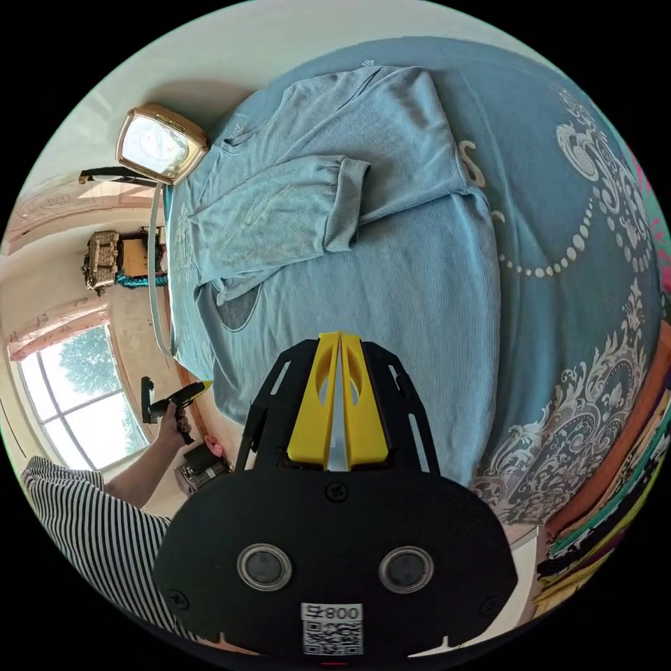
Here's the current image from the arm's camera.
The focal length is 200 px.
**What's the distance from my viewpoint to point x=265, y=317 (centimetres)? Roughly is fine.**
53

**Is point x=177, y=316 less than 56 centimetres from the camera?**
No.

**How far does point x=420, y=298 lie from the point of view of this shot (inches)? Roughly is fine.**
12

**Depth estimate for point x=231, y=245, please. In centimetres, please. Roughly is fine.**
48

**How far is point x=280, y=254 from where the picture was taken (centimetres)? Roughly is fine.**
39

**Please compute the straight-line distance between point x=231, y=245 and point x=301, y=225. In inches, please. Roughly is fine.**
11

